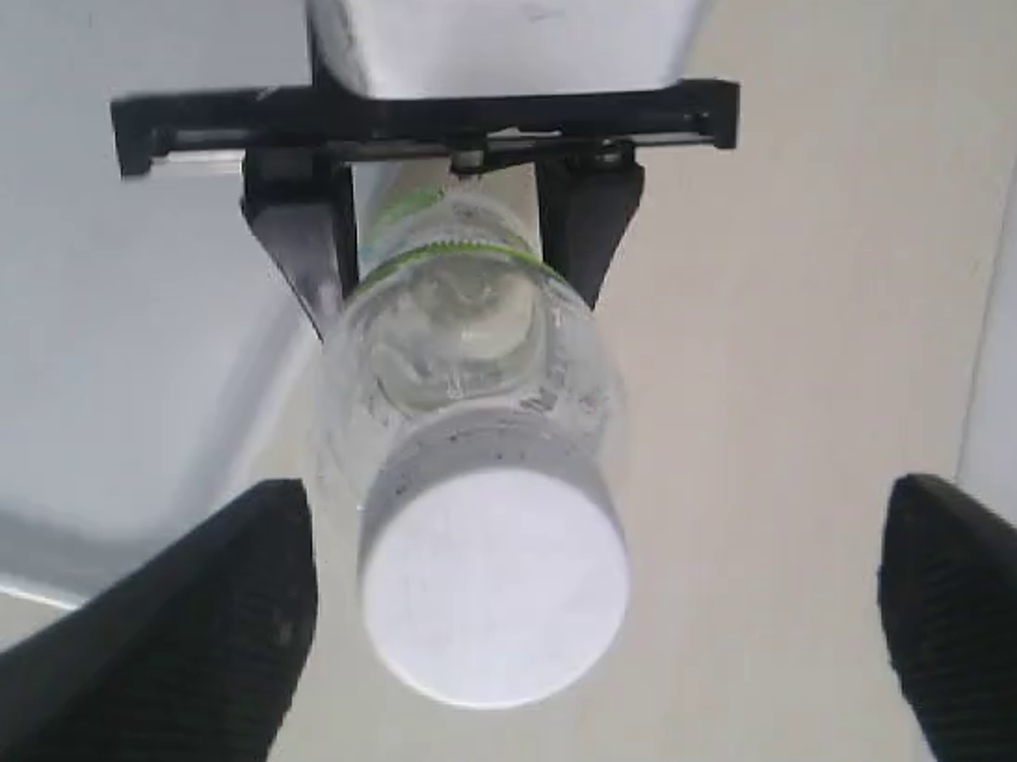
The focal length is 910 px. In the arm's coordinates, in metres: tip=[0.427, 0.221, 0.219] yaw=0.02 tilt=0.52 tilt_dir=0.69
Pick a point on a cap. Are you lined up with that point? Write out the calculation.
Cap: pixel (493, 586)
Where the gripper would land: (557, 513)
Gap right in the image ≈ -0.008 m
Gap up in the image ≈ -0.011 m
Image right, in the arm's axes = (cos(yaw), sin(yaw)) = (cos(0.02), sin(0.02)) = (1.000, 0.020)
Image up, in the arm's axes = (-sin(yaw), cos(yaw)) = (-0.020, 1.000)
Move = gap right * image right + gap up * image up = -0.008 * (1.000, 0.020) + (-0.011) * (-0.020, 1.000) = (-0.008, -0.011) m
New position = tip + move = (0.427, 0.221) + (-0.008, -0.011) = (0.419, 0.210) m
Length of the move = sqrt((-0.008)^2 + (-0.011)^2) = 0.014 m
Lined up (within 0.02 m)? 0.014 < 0.02, so yes
